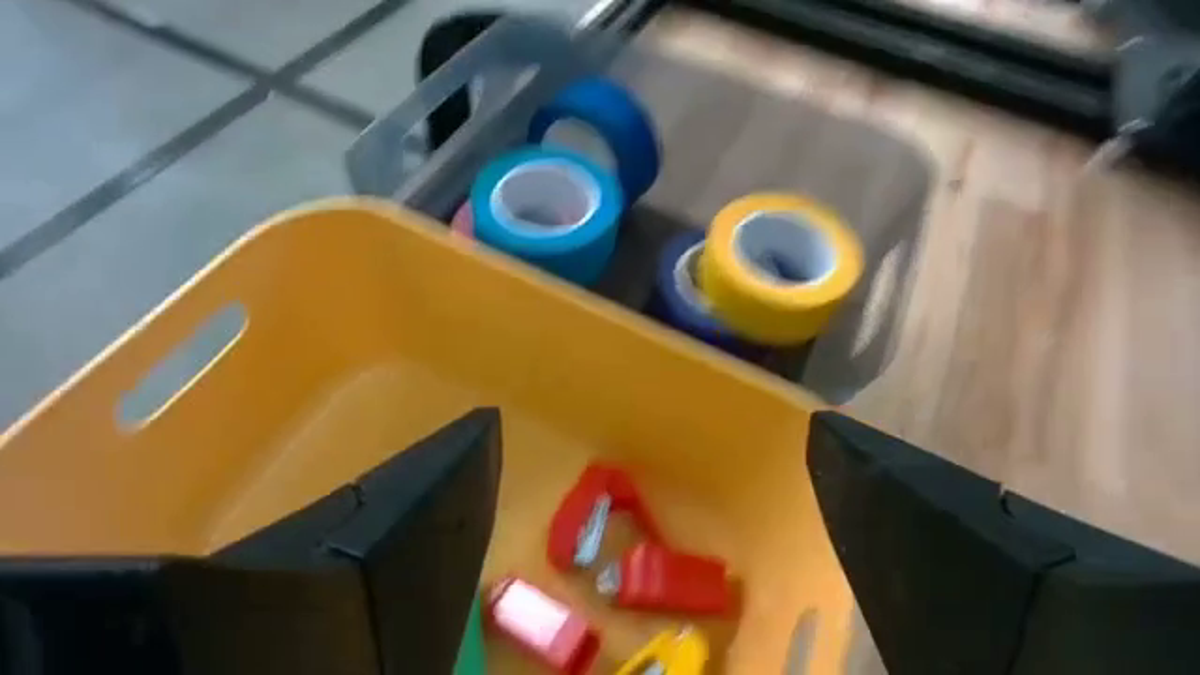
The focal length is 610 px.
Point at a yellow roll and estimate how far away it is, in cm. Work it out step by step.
Position in the image: (780, 259)
Edges: (712, 226), (837, 304)
Span in the image = √((837 - 712)² + (304 - 226)²) = 147 px
Real span ≈ 5.8 cm
Distance = focal length × real span / span in the image = 610 × 5.8 / 147 = 24.1 cm
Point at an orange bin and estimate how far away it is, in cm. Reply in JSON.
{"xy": [409, 329], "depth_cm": 23.8}
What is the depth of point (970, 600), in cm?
6.6
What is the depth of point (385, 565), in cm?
6.4
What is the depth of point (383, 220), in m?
0.203
